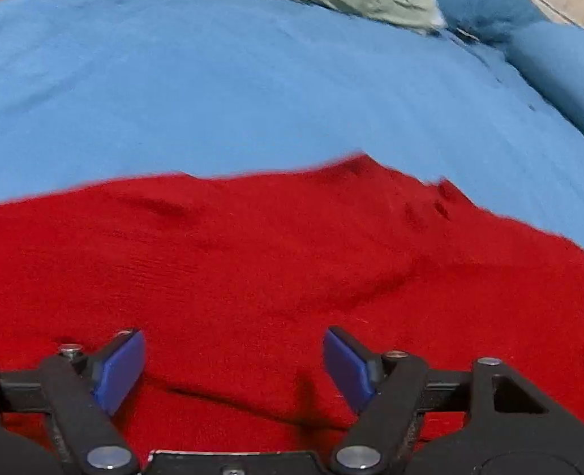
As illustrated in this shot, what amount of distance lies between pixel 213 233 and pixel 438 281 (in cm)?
13.8

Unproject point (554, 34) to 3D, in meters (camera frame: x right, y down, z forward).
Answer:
(0.685, -0.502, 0.819)

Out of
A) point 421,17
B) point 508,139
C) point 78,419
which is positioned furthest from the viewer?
point 421,17

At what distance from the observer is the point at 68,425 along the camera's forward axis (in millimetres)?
64

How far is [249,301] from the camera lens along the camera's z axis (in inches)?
7.77

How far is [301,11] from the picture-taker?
2.665ft

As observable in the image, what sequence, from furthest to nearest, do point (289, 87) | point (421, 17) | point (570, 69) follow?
point (421, 17)
point (570, 69)
point (289, 87)

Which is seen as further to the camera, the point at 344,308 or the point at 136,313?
the point at 344,308

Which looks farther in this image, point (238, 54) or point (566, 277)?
point (238, 54)

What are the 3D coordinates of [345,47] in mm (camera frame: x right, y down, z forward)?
(95, -311, 639)

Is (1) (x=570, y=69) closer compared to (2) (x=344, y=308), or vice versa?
(2) (x=344, y=308)

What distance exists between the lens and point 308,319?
0.199m

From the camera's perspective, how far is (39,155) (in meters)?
0.245

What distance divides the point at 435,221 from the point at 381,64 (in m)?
0.405

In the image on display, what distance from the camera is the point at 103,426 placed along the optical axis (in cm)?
6.6

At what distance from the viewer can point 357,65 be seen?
57.1cm

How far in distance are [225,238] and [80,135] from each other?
149mm

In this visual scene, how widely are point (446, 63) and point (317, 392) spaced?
79.2cm

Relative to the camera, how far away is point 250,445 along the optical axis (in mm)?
146

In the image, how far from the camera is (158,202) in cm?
22.7

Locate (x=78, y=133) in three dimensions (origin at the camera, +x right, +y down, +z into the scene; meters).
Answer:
(-0.156, -0.078, 0.277)

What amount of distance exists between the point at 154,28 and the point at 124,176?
371 mm

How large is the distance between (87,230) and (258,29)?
52.4cm
